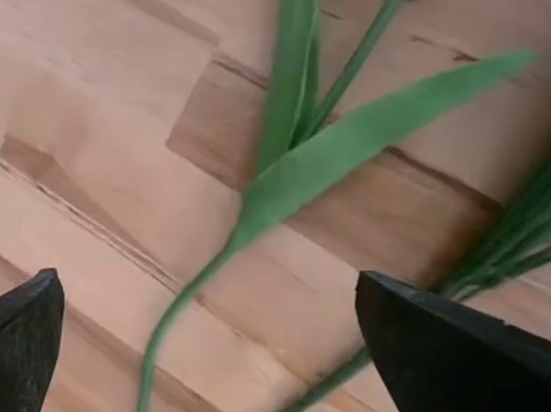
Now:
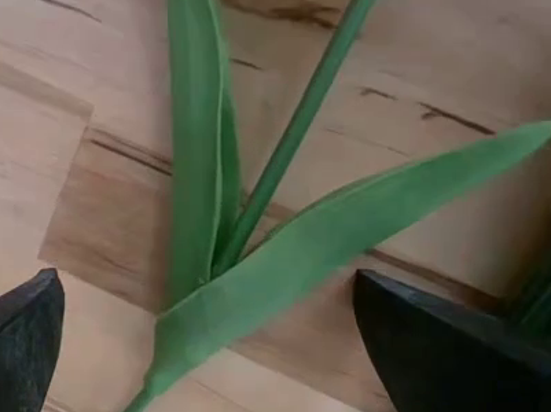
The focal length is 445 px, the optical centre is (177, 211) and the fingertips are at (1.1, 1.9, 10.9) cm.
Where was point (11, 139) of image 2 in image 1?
[161, 57]
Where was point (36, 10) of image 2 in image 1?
out of view
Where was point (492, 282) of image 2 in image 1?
[498, 191]
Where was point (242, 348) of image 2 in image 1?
[302, 228]
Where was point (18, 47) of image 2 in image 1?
out of view
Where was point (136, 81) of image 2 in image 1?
[254, 21]
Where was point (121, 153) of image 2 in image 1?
[235, 71]
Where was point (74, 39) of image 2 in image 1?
out of view
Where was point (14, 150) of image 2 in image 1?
[161, 65]
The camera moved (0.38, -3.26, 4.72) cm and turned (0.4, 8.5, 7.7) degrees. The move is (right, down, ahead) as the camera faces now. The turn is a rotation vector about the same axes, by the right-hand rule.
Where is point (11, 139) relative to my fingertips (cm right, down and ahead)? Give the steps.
Match in image 1: (161, 57)
Lens distortion: small
Corrected for the turn = (161, 57) rotated by (-0.4, -8.5, -7.7) degrees = (74, 66)
Shift in y = 66 - 139 = -73 px
Pixels from centre = 66 - 211 = -145 px
Depth = (focal length * move down - pixels from centre * move ahead) / shift = (445 * (-3.26) - (-145) * 4.72) / (-73) = (-1450.7 - (-684.4)) / (-73) = -766.3 / (-73) = 10.5 cm
Right of the camera = (x - centre x) * depth / focal length = (11 - 177) * 10.5 / 445 = -3.9 cm
Down from the camera = (y - centre y) * depth / focal length = (139 - 211) * 10.5 / 445 = -1.7 cm
From the fingertips = (right, down, depth) - fingertips = (-3.9, -1.7, 10.5) - (1.1, 1.9, 10.9) = (-5.0, -3.6, -0.4) cm
Would the fingertips close on that exact spot? no
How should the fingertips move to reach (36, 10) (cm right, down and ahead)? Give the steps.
Match in image 1: out of view, so can't triangulate
Estimated depth ~ 9.3 cm
Right of the camera = (x - centre x) * depth / focal length = (36 - 177) * 9.3 / 445 = -2.9 cm
Down from the camera = (y - centre y) * depth / focal length = (10 - 211) * 9.3 / 445 = -4.2 cm
From the fingertips = (right, down, depth) - fingertips = (-2.9, -4.2, 9.3) - (1.1, 1.9, 10.9) = (-4.0, -6.1, -1.6) cm
Would the fingertips close on that exact spot? no
